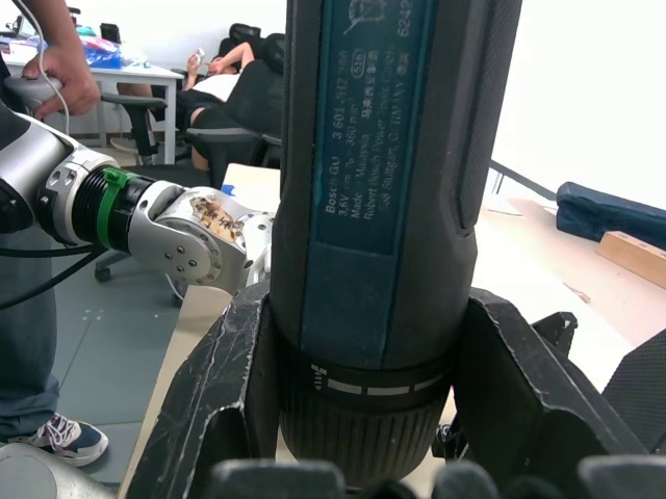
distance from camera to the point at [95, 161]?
0.27 m
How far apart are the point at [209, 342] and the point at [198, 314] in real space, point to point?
0.26 m
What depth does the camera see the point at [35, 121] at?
0.29 m
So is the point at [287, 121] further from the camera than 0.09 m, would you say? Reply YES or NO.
NO
